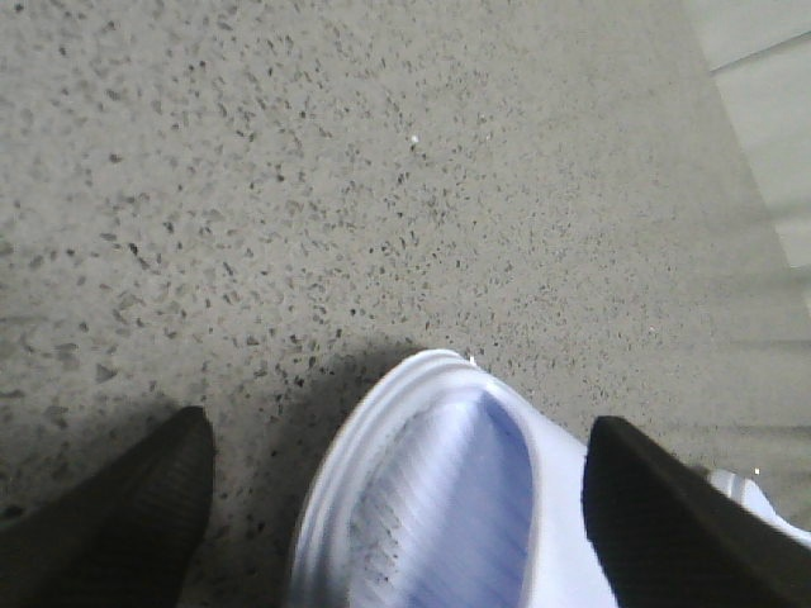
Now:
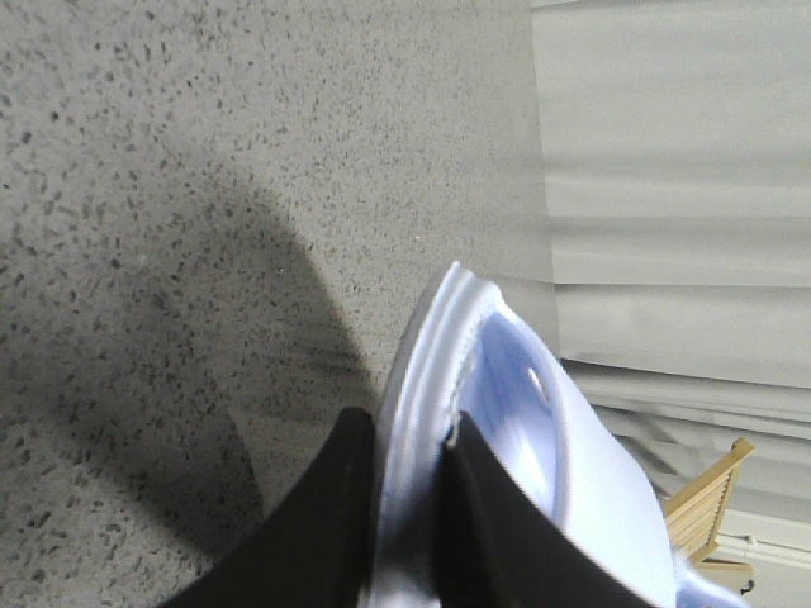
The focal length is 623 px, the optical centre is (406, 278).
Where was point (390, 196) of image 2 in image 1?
[615, 297]
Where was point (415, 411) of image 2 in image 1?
moved
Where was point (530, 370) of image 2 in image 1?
moved
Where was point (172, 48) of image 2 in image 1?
[417, 233]
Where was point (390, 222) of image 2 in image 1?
[621, 321]
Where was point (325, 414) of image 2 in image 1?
hidden
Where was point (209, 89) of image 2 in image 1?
[448, 254]
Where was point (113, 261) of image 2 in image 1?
hidden
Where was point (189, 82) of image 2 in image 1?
[433, 255]
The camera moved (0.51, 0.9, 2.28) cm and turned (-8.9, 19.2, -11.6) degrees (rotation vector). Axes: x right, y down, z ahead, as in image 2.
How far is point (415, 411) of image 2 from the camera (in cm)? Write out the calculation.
Same point in image 1: it moved, so can't triangulate
Depth by eye ≈ 9.8 cm
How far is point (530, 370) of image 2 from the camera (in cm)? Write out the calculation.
Same point in image 1: it moved, so can't triangulate
Depth by eye ≈ 15.4 cm
